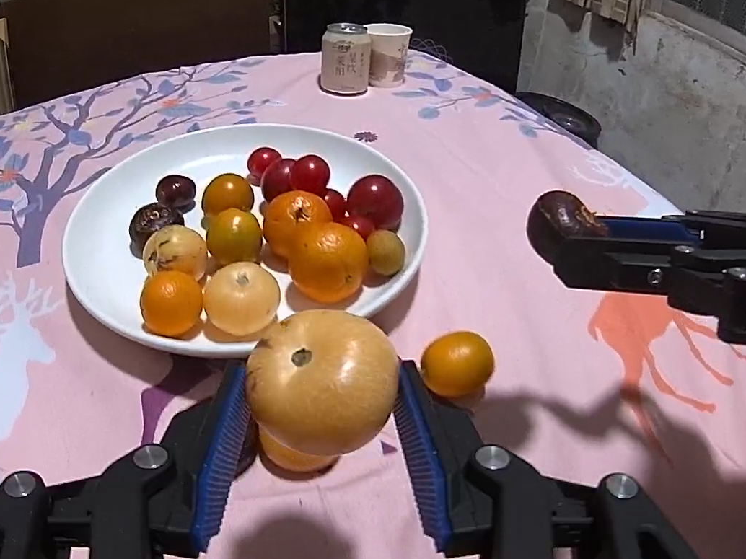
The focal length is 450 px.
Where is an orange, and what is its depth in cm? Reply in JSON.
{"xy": [327, 253], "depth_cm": 24.8}
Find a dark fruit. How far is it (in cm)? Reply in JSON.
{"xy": [151, 217], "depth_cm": 29.6}
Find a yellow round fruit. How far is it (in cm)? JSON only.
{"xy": [456, 363], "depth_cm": 22.0}
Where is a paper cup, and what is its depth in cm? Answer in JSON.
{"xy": [388, 38], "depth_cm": 53.9}
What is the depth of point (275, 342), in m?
0.114
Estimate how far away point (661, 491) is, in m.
0.173
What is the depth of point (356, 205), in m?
0.305
